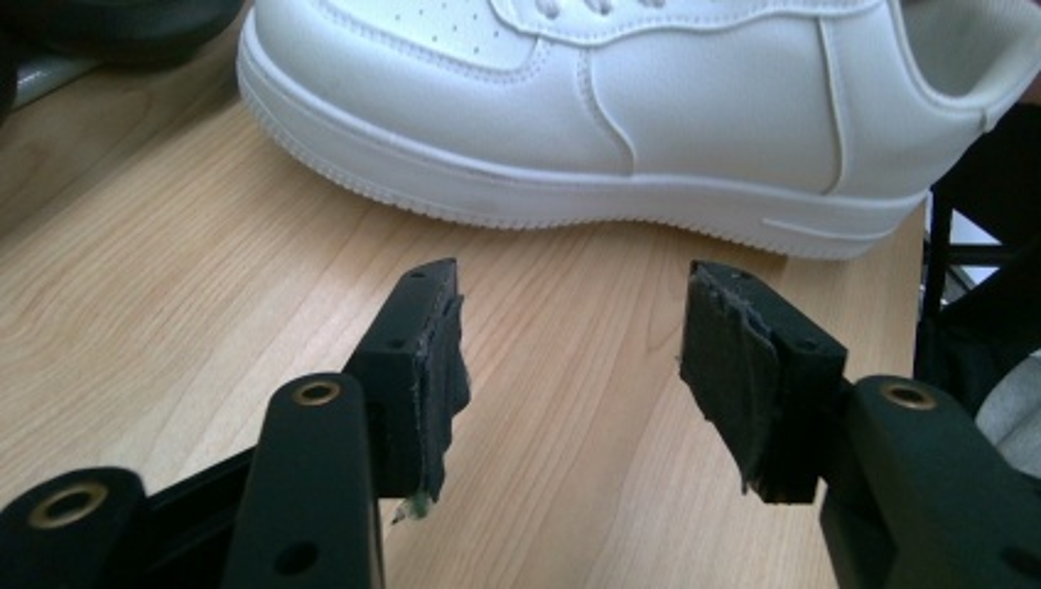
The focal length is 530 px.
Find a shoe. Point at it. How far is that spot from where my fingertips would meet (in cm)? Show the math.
Where the fingertips would meet: at (568, 325), depth: about 11.2 cm
Shoe: at (752, 121), depth: about 18.2 cm
Forward = object depth - fingertip depth = 18.2 - 11.2 = 7.0 cm
Right of the fingertips: about 7.0 cm
Down from the fingertips: about -6.6 cm
Distance = sqrt(forward^2 + right^2 + down^2) = sqrt(7.0^2 + 7.0^2 + (-6.6)^2) = 11.9 cm
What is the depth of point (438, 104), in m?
0.170
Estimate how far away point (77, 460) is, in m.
0.145
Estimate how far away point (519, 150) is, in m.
0.181
